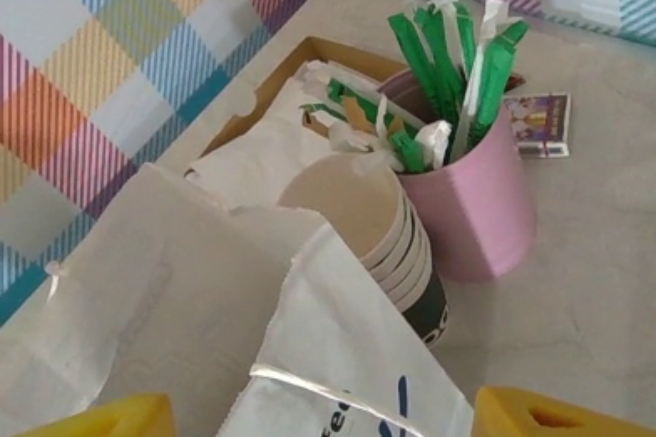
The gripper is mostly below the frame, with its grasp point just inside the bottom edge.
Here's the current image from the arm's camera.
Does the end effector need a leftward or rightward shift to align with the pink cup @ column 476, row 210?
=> right
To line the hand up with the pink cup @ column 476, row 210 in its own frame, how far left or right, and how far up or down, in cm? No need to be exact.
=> right by 12 centimetres / down by 15 centimetres
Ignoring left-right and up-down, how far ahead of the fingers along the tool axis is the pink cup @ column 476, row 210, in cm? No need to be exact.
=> 34 centimetres
